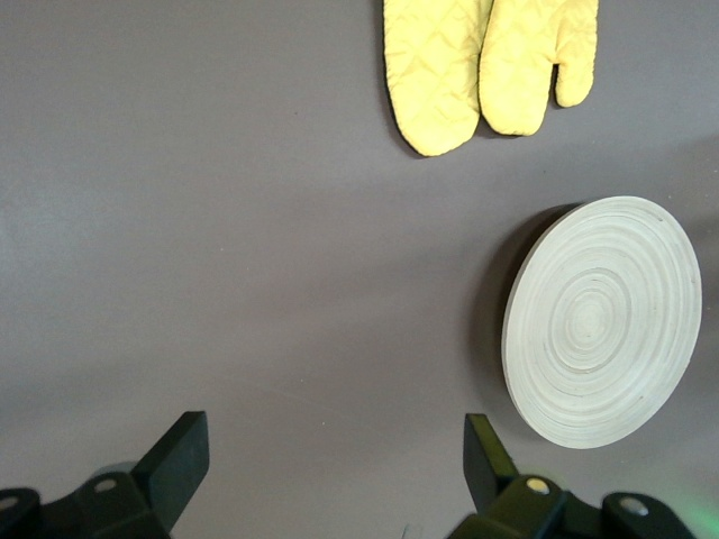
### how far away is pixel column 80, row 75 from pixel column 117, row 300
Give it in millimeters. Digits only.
179

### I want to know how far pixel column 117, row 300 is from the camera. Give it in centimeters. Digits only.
36.5

